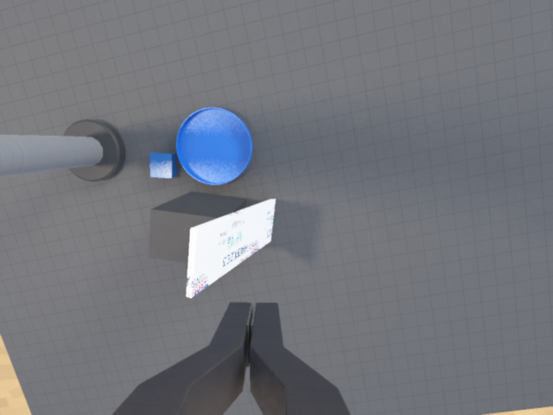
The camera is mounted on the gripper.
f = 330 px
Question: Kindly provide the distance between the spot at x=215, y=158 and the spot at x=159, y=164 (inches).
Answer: 3

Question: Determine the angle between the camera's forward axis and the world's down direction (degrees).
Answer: 12

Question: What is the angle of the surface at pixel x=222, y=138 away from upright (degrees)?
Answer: 90

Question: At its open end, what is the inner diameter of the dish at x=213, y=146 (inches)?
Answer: 4

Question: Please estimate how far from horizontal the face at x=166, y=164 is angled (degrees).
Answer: 0

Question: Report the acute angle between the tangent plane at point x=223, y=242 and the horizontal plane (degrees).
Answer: 75

